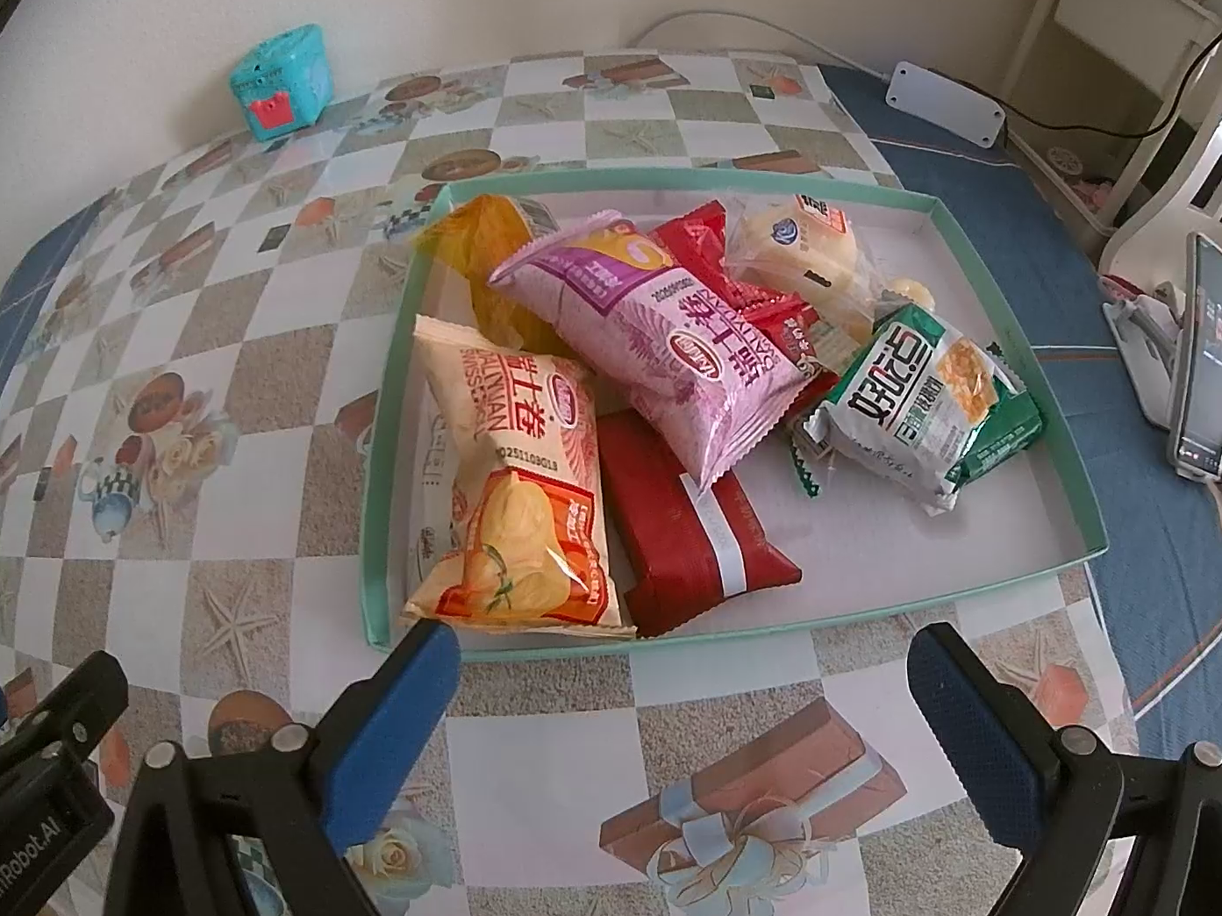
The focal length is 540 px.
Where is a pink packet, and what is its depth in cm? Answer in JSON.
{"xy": [696, 368], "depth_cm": 15.2}
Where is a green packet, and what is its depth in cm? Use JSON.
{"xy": [925, 407], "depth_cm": 17.2}
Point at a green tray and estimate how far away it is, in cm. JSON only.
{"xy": [974, 308], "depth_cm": 26.4}
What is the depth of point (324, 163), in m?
0.293
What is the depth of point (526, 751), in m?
0.156
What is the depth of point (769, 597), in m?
0.189
